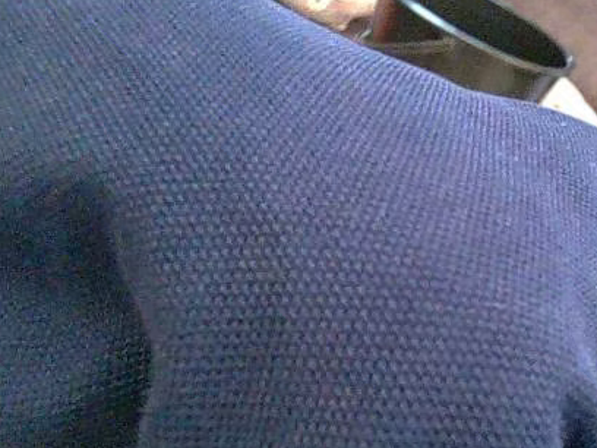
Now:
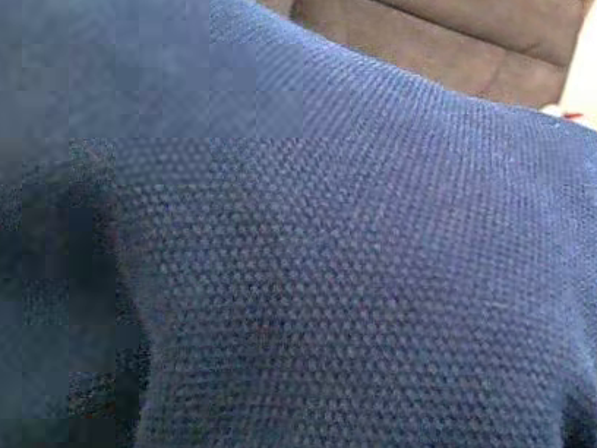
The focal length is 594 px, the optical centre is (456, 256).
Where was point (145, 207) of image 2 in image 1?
moved
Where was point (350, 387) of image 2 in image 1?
moved
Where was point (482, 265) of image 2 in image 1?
moved
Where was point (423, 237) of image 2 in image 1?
moved
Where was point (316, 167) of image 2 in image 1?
moved
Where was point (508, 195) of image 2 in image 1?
moved
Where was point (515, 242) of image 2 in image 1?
moved
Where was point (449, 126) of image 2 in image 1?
moved
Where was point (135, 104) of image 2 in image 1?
moved
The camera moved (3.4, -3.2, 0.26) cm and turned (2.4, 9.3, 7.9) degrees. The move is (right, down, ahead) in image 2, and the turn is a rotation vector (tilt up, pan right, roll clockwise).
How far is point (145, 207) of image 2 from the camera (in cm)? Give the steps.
Match in image 1: it moved, so can't triangulate
Depth by eye ≈ 5.5 cm
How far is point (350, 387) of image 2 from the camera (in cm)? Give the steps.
Match in image 1: it moved, so can't triangulate
Depth by eye ≈ 5.3 cm
